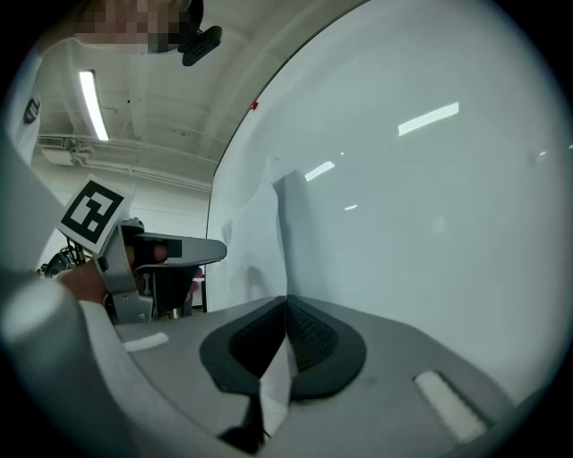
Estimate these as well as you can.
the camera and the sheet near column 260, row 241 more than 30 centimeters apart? no
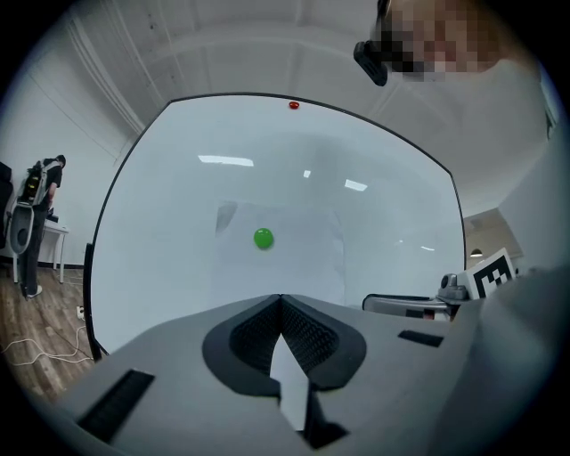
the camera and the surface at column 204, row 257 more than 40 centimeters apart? no
